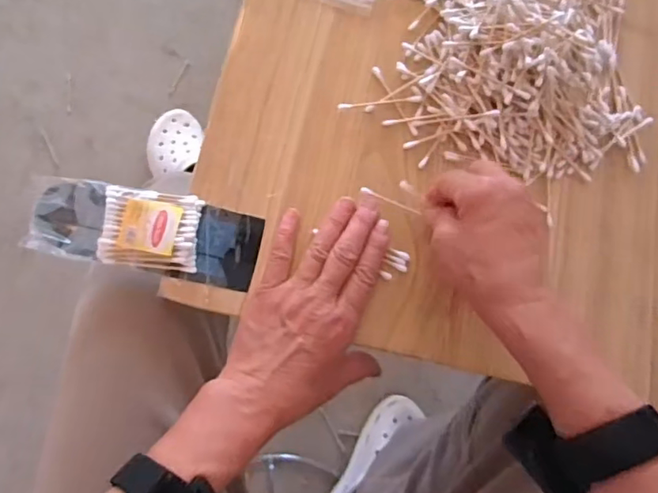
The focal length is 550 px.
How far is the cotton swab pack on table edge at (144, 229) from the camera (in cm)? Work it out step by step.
Edges: (102, 224), (196, 235)
Physical span ≈ 7.5 cm
Span in the image = sqrt((196 - 102)^2 + (235 - 224)^2) = 95 px
Depth = focal length * physical span / span in the image = 550 * 7.5 / 95 = 43.4 cm
